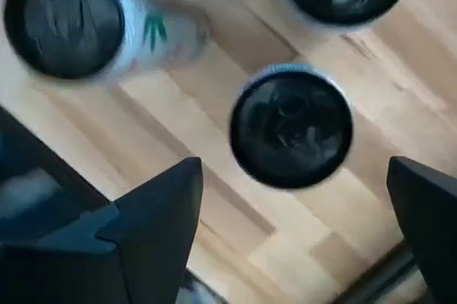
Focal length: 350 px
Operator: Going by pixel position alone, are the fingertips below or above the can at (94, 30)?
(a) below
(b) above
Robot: a
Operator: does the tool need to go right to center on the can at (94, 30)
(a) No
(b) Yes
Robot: a
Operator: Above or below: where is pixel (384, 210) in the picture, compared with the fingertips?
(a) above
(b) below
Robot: b
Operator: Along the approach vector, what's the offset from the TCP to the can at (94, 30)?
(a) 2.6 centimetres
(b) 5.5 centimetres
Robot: b
